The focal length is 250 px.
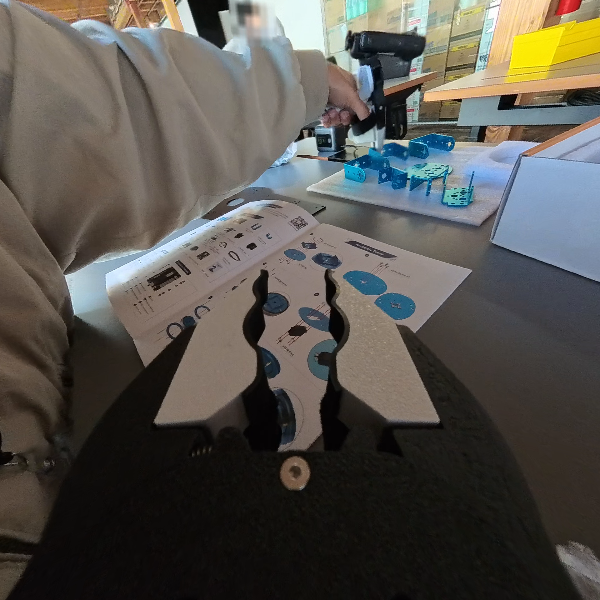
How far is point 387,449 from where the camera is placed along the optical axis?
0.06 metres

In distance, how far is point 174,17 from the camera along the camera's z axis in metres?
4.84

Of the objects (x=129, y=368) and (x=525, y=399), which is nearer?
(x=525, y=399)

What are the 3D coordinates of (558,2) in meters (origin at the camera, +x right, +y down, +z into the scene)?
(1.602, -1.845, 1.562)

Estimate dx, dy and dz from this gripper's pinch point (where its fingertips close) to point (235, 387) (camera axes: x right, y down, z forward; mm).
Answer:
(-17, 40, -81)

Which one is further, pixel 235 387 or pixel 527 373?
pixel 527 373

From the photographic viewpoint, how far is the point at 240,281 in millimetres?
307

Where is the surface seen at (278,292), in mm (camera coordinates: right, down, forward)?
(-23, -8, 279)

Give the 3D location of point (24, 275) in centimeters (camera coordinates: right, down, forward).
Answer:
(-22.1, -2.0, 20.2)

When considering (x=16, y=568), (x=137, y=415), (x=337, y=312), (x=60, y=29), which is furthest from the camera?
(x=60, y=29)

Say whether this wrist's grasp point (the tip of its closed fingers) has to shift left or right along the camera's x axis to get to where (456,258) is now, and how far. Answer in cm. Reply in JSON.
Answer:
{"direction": "right", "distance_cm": 16.6}

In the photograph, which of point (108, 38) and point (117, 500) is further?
point (108, 38)

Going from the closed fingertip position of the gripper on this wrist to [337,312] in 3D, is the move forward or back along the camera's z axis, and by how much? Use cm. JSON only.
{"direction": "back", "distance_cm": 4.9}

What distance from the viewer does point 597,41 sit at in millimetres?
933

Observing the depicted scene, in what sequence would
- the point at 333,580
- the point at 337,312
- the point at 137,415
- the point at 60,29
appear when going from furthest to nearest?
the point at 60,29, the point at 337,312, the point at 137,415, the point at 333,580

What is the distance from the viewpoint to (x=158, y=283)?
31.3 cm

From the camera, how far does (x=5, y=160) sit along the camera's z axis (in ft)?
0.65

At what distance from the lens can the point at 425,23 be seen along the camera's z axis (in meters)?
3.23

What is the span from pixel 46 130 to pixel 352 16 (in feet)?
18.19

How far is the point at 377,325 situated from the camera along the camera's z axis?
9.4 centimetres

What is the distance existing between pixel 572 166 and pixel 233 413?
29.4cm

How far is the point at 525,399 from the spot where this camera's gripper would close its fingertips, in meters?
0.16

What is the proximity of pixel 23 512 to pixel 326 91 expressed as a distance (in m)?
0.57

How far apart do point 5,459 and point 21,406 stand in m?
0.04

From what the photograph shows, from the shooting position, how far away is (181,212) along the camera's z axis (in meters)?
0.30

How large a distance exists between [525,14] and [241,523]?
280.3 cm

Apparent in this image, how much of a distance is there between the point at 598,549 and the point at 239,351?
176mm
